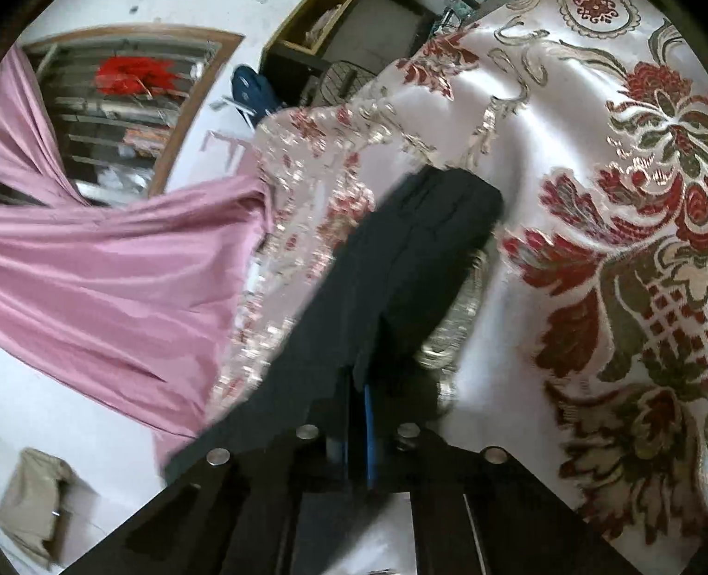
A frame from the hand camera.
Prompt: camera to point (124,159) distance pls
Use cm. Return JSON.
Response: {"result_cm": 83.4}

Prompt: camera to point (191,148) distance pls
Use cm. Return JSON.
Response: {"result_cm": 87.1}

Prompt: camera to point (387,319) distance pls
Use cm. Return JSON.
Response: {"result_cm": 11.3}

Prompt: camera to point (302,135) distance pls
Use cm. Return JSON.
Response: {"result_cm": 54.1}

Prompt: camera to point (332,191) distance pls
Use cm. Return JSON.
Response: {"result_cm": 37.3}

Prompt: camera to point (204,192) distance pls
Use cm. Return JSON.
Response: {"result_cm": 74.0}

